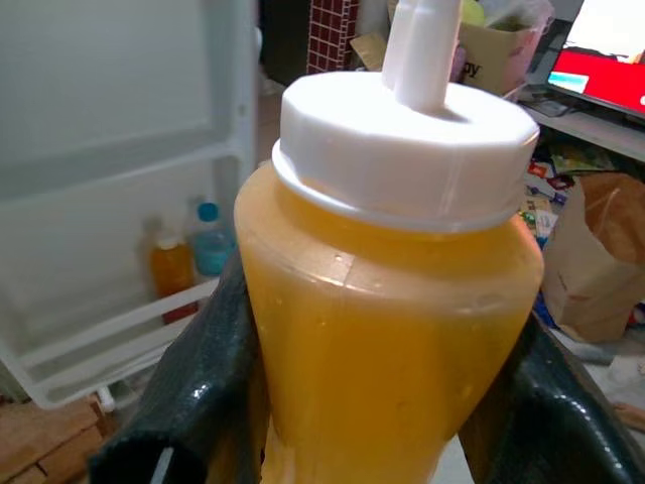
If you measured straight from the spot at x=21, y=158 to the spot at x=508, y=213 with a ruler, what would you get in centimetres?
51
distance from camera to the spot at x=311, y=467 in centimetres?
7
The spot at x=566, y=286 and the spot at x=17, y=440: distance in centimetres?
117
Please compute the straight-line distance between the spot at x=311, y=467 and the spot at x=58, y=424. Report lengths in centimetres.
77
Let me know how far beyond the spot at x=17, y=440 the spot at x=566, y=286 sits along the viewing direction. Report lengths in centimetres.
38
